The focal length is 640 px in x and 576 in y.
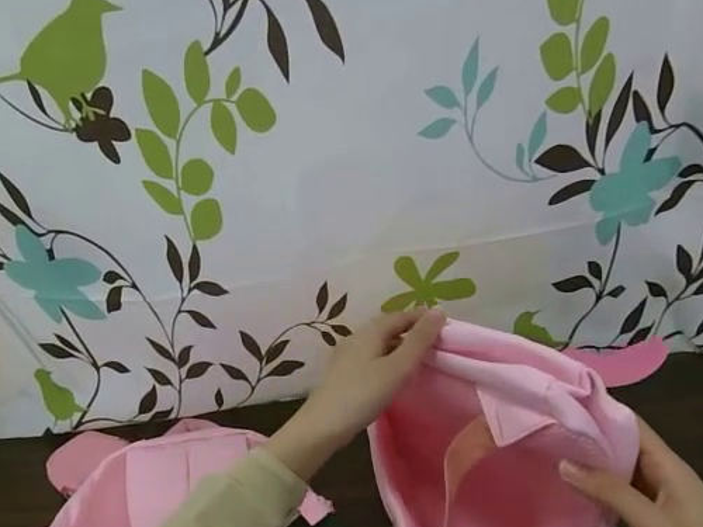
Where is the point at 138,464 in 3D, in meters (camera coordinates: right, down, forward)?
(-0.223, 0.232, 0.636)

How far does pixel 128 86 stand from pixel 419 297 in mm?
365

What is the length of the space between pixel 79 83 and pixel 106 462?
0.414m

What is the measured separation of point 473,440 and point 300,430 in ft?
0.397

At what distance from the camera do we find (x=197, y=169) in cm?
54.3

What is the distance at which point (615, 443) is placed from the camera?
37.7 cm

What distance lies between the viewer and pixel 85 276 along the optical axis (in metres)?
0.598

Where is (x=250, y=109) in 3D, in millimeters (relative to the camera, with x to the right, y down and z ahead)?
(-80, -134, 523)

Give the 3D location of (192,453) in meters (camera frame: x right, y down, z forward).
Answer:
(-0.167, 0.221, 0.645)

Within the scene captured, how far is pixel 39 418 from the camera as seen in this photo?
735 mm

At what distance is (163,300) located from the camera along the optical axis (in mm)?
612

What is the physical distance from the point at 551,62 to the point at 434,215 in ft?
0.535

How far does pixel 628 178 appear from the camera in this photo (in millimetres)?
653

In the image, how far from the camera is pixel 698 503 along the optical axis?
360 millimetres

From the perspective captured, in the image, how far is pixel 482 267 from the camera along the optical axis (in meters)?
0.672

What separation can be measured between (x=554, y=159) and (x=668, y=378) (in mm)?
356

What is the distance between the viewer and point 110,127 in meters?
0.516
